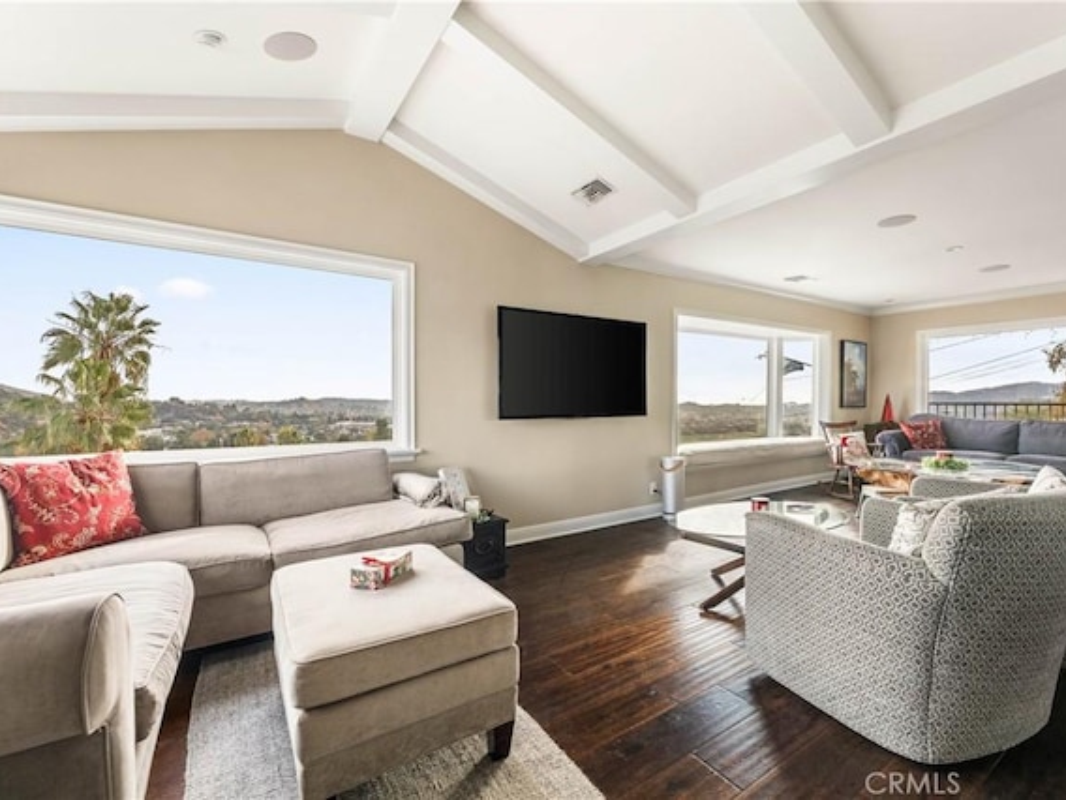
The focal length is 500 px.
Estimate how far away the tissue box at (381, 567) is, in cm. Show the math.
Opposite edges: (349, 577), (412, 564)
Physical span ≈ 22.6 cm
Span in the image = √((412 − 349)² + (577 − 564)²) = 64 px
Distance from the camera = focal length × physical span ÷ span in the image = 500 × 22.6 ÷ 64 = 176.6 cm
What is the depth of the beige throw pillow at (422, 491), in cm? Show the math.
Opposite edges: (393, 483), (445, 495)
Physical span ≈ 32.7 cm
Span in the image = √((445 − 393)² + (495 − 483)²) = 53 px
Distance from the camera = focal length × physical span ÷ span in the image = 500 × 32.7 ÷ 53 = 308.5 cm
